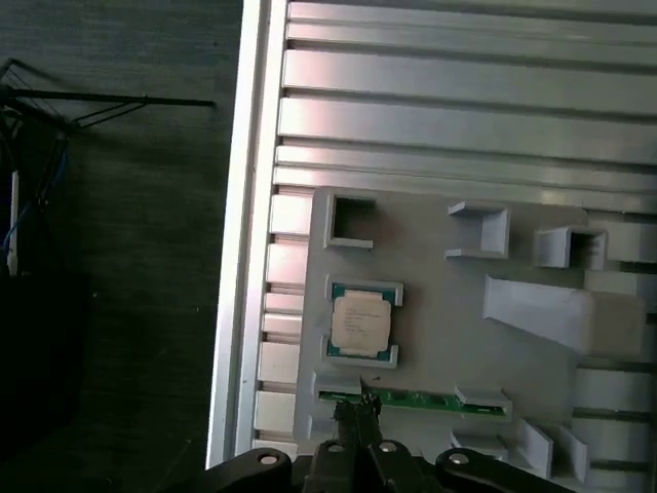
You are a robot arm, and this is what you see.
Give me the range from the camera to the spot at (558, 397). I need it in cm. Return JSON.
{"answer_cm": 31.7}
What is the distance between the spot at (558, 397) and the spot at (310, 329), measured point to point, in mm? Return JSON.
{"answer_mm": 203}
